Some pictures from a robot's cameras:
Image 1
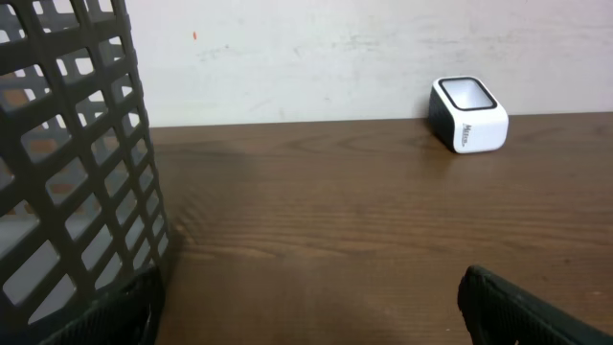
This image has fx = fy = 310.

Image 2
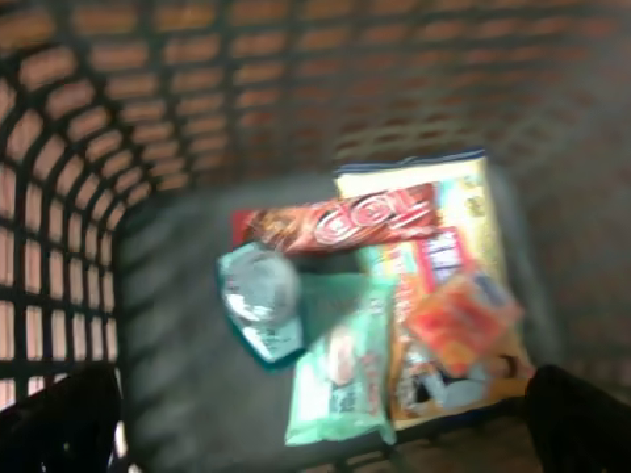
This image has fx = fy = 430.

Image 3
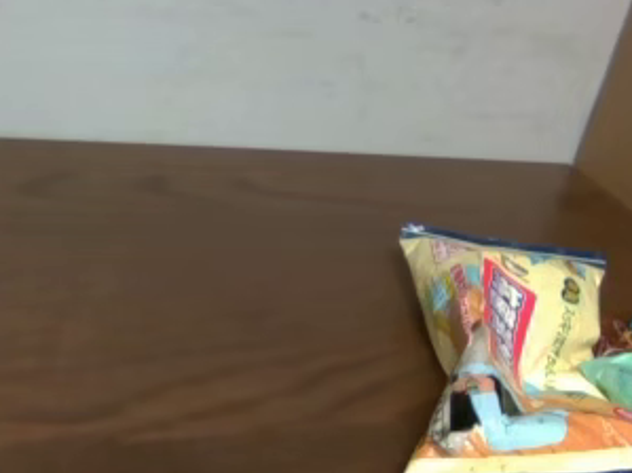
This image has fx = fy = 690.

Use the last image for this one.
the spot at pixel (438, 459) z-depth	0.305 m
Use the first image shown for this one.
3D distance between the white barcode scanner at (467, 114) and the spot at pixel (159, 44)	0.517 m
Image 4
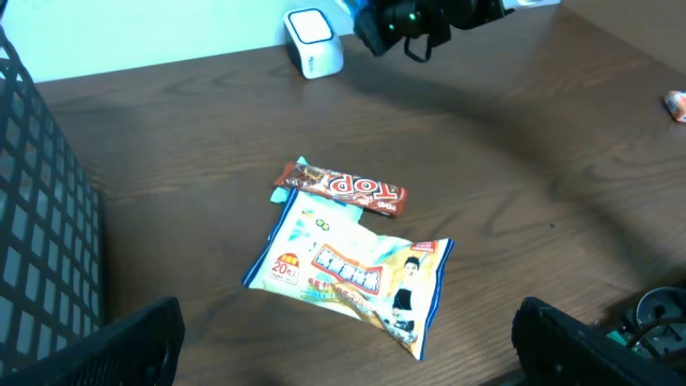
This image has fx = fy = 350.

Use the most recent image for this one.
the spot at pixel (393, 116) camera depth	0.634 m
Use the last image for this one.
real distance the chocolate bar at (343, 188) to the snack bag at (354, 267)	0.121 m
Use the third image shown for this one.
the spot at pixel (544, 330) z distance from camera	0.401 m
